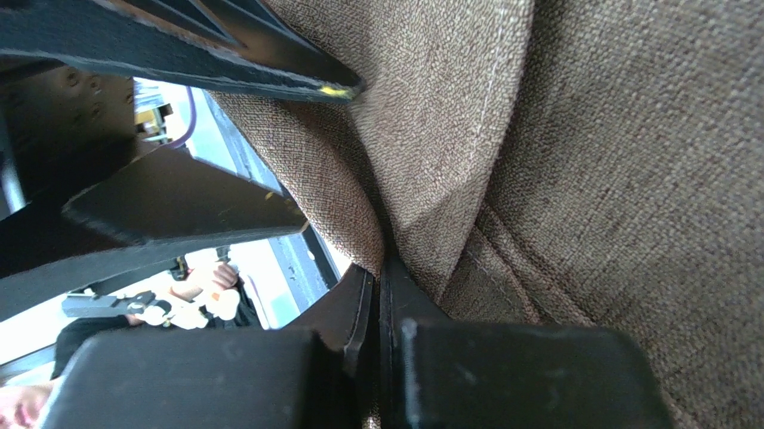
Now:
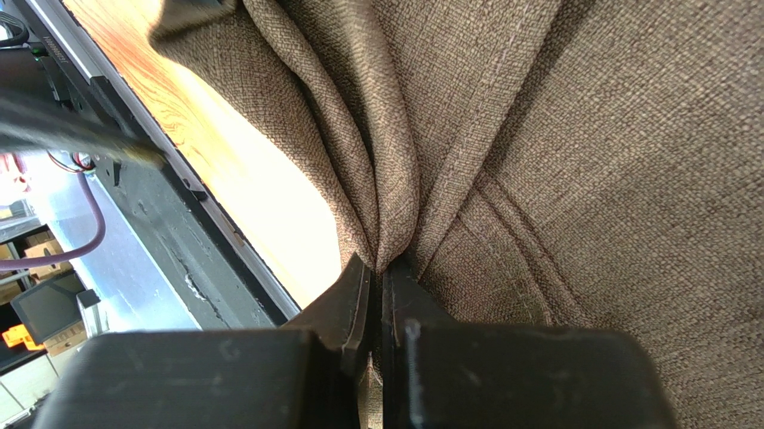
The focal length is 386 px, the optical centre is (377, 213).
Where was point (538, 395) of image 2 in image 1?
on the gripper
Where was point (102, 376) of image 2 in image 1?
on the gripper
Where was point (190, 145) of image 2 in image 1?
hidden
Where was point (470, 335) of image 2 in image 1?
on the gripper
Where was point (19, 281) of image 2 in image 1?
[160, 141]
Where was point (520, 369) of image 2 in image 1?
on the gripper
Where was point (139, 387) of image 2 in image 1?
on the gripper
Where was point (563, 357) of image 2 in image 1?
on the gripper
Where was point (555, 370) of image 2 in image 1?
on the gripper
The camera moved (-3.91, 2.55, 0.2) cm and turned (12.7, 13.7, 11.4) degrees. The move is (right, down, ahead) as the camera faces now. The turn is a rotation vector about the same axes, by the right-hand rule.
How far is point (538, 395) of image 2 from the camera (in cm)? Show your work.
In image 1: it moves with the camera, so can't triangulate
Depth ≈ 3.0 cm
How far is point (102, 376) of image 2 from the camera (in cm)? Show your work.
In image 1: it moves with the camera, so can't triangulate
Depth ≈ 3.2 cm
